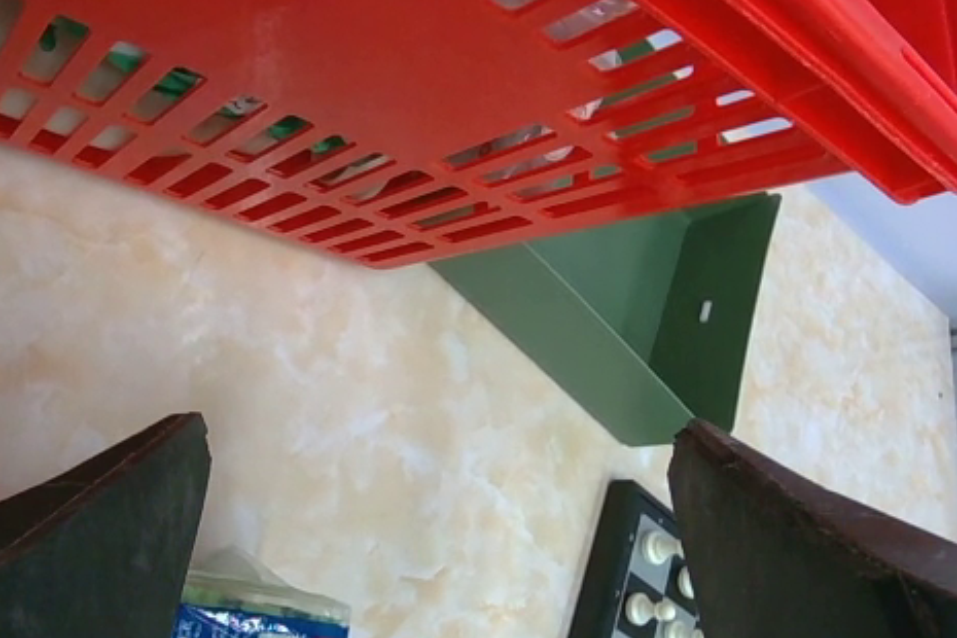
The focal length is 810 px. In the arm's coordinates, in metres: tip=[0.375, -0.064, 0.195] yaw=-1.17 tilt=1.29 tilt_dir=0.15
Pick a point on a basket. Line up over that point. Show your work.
Basket: pixel (377, 68)
Where the gripper would land: (111, 515)
Gap right in the image ≈ 0.002 m
Gap up in the image ≈ 0.097 m
Image right, in the arm's axes = (cos(yaw), sin(yaw)) = (cos(-1.17), sin(-1.17)) = (0.390, -0.921)
Image up, in the arm's axes = (-sin(yaw), cos(yaw)) = (0.921, 0.390)
Move = gap right × image right + gap up × image up = 0.002 × (0.390, -0.921) + 0.097 × (0.921, 0.390) = (0.090, 0.036) m
Target = tip + move = (0.375, -0.064) + (0.090, 0.036) = (0.465, -0.028) m
Distance to move = √(0.090² + 0.036²) = 0.097 m
Lined up already (within 0.02 m)? 0.097 ≥ 0.02, so no
